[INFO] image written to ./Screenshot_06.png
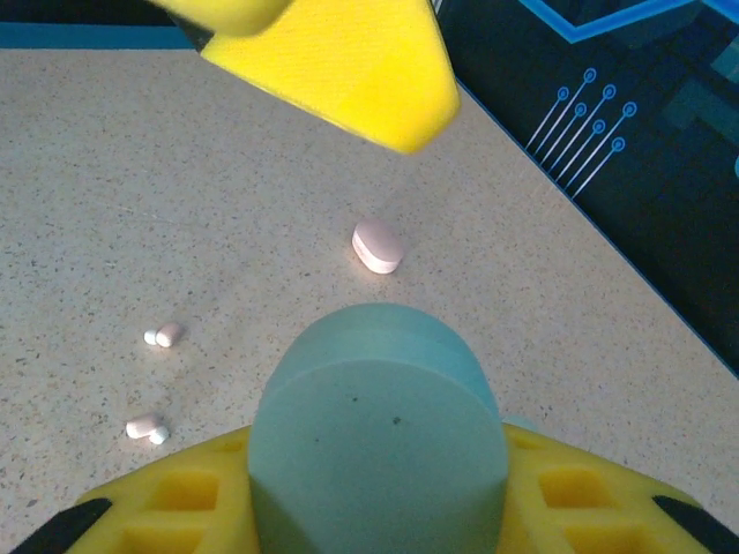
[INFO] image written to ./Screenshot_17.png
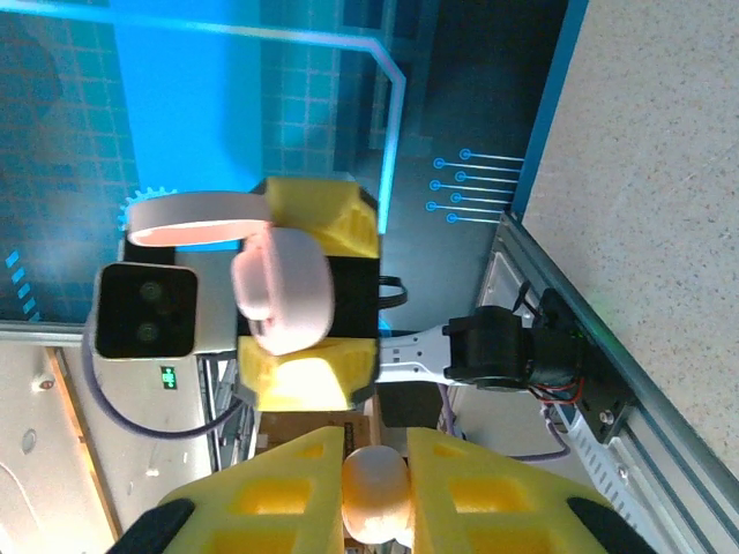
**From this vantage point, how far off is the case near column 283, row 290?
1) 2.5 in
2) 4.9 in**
2) 4.9 in

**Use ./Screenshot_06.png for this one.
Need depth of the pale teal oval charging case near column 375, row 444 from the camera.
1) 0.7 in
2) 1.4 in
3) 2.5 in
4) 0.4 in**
3) 2.5 in

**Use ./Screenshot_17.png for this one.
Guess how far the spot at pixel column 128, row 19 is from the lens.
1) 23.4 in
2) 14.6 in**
1) 23.4 in

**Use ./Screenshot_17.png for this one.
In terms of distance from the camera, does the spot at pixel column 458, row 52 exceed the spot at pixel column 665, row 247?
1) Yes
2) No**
1) Yes

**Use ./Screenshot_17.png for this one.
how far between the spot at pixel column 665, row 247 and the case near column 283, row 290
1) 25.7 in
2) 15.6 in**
2) 15.6 in

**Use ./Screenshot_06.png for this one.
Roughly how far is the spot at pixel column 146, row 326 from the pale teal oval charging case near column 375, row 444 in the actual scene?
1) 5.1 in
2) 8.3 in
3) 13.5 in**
3) 13.5 in

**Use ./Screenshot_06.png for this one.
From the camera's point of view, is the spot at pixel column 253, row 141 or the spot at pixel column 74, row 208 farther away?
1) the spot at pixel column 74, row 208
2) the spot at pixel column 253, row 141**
2) the spot at pixel column 253, row 141

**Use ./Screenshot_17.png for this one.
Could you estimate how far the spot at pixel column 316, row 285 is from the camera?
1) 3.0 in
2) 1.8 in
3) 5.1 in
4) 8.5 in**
3) 5.1 in

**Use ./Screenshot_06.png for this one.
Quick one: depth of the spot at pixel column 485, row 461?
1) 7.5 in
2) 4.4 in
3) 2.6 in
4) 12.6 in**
3) 2.6 in

